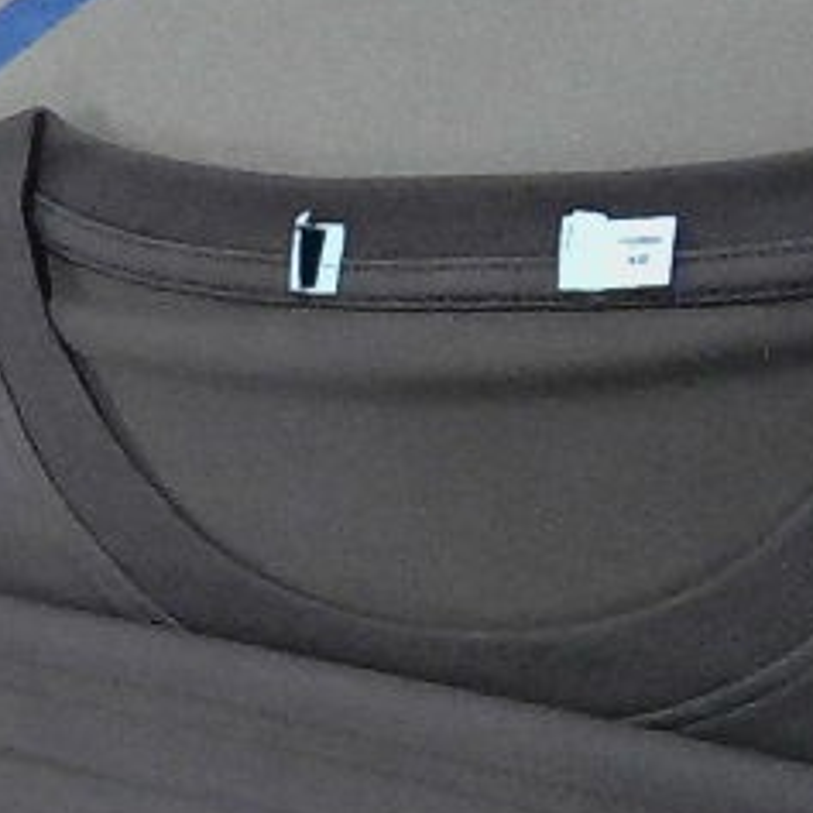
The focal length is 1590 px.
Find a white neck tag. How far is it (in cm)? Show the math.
Pixel: (608, 252)
Endpoints: (560, 250), (670, 250)
Size in pixels = 670 - 560 = 110 px
True size ≈ 1.8 cm
Depth = focal length · true size / size in pixels = 1590 · 1.8 / 110 = 26.0 cm
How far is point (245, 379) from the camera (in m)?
0.30
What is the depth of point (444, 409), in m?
0.28
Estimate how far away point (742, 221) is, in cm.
26.0
